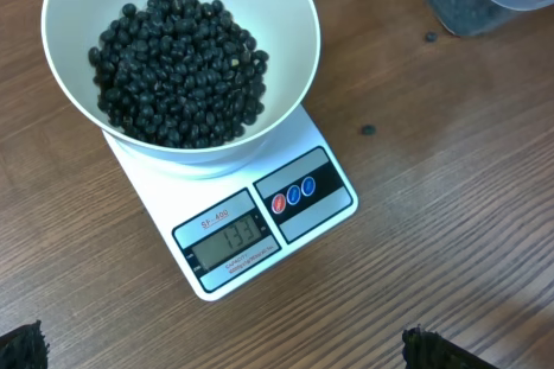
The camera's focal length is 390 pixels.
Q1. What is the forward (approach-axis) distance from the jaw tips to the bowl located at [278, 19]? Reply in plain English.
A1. Measured along the approach axis, the fingertips are short of the bowl located at [278, 19] by 24.0 cm.

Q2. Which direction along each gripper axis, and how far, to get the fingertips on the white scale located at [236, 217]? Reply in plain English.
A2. The TCP reaches the white scale located at [236, 217] after a tool-frame translation of 0.3 cm to the right, 6.2 cm down and 19.2 cm forward.

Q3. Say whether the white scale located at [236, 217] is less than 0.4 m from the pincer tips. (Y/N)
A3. Y

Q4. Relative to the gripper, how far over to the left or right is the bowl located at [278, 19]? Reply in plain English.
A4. To line the gripper up with the bowl located at [278, 19], it needs to move 3.2 cm to the right.

